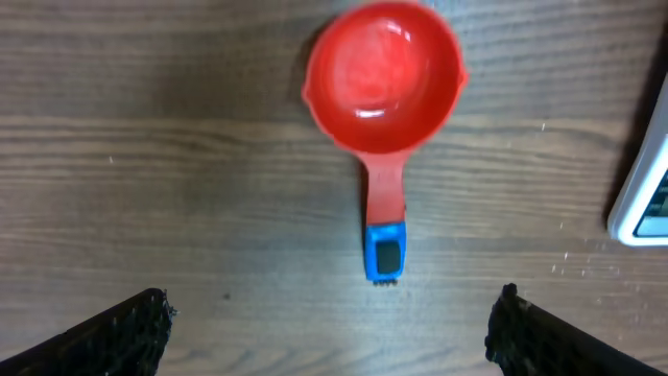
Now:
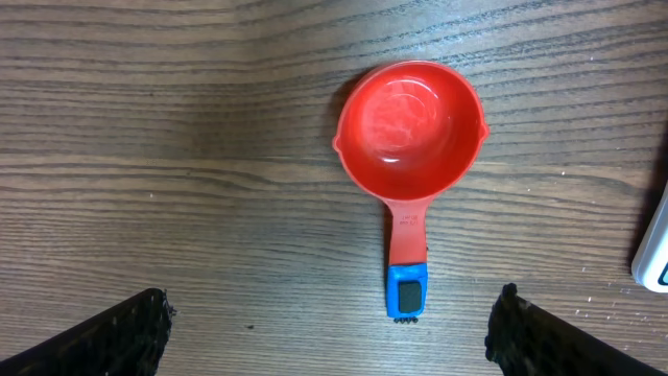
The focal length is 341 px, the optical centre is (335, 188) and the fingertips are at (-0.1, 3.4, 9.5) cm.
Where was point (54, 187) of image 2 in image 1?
[1, 152]
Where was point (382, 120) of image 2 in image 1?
[355, 69]
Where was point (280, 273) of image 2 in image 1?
[255, 239]
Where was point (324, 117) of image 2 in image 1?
[294, 69]
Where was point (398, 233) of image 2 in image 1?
[374, 190]
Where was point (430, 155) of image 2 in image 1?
[406, 106]
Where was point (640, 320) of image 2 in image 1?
[613, 273]
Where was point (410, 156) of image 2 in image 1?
[386, 108]
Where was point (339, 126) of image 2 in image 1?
[308, 75]
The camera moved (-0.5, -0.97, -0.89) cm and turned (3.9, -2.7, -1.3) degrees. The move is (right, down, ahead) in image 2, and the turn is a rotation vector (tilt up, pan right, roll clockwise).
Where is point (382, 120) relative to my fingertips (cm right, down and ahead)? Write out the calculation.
Match in image 1: (355, 69)
Lens distortion: small
With the camera's turn undone = (355, 69) rotated by (-3.9, 2.7, 1.3) degrees = (373, 95)
Shift in y = 95 - 120 = -25 px
Pixels from centre = 95 - 188 = -93 px
Depth = (focal length · move down - pixels from centre · move ahead) / shift = (341 · (-0.97) - (-93) · (-0.89)) / (-25) = (-330.77 - 82.77) / (-25) = -413.54 / (-25) = 16.5 cm
Right of the camera = (x - centre x) · depth / focal length = (382 - 335) · 16.5 / 341 = 2.3 cm
Down from the camera = (y - centre y) · depth / focal length = (120 - 188) · 16.5 / 341 = -3.3 cm
Offset = (right, down, depth) - fingertips = (2.3, -3.3, 16.5) - (-0.1, 3.4, 9.5) = (2.4, -6.7, 7.0) cm
Would closing now pinch that exact spot? no
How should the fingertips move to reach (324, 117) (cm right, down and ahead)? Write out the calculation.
Match in image 1: (294, 69)
Lens distortion: small
With the camera's turn undone = (294, 69) rotated by (-3.9, 2.7, 1.3) degrees = (313, 94)
Shift in y = 94 - 117 = -23 px
Pixels from centre = 94 - 188 = -94 px
Depth = (focal length · move down - pixels from centre · move ahead) / shift = (341 · (-0.97) - (-94) · (-0.89)) / (-23) = (-330.77 - 83.66) / (-23) = -414.43 / (-23) = 18.0 cm
Right of the camera = (x - centre x) · depth / focal length = (324 - 335) · 18.0 / 341 = -0.6 cm
Down from the camera = (y - centre y) · depth / focal length = (117 - 188) · 18.0 / 341 = -3.7 cm
Offset = (right, down, depth) - fingertips = (-0.6, -3.7, 18.0) - (-0.1, 3.4, 9.5) = (-0.5, -7.1, 8.5) cm
Would closing now pinch that exact spot? no
